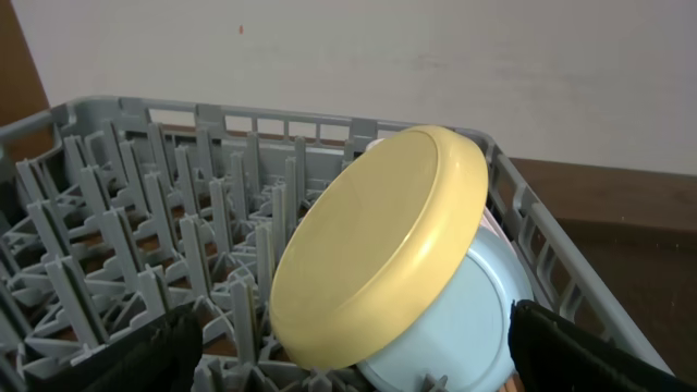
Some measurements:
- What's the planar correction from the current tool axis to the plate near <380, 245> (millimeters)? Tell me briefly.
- Shift 16 mm right and 30 mm down.
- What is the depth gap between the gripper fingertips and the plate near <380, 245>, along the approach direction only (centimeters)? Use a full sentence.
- Along the tool axis, the plate near <380, 245> sits beyond the tool tip by 8.0 cm.
